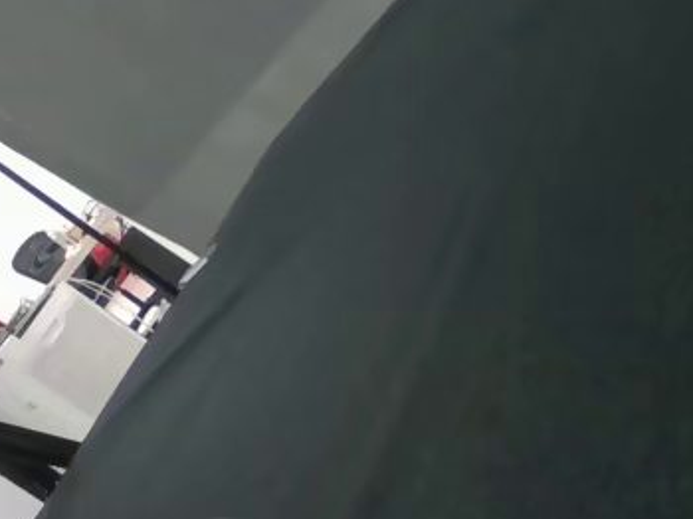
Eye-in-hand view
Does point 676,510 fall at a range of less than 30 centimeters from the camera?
Yep.
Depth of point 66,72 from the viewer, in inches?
Around 74.9 inches.
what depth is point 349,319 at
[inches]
Around 14.9 inches.
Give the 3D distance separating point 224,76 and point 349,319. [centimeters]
Around 152.9 centimeters.
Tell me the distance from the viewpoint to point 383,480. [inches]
Around 10.3 inches.
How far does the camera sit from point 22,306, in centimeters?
Around 275.2 centimeters.
